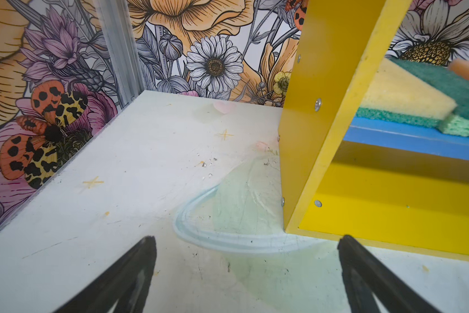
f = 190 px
How far back from the lens is the cream rectangular foam sponge at (398, 93)? Reply in plain English.
Answer: Relative to the camera, the cream rectangular foam sponge at (398, 93) sits at a depth of 13.0 cm.
Whether the cream rectangular foam sponge at (398, 93) is to the gripper's right.
Answer: yes
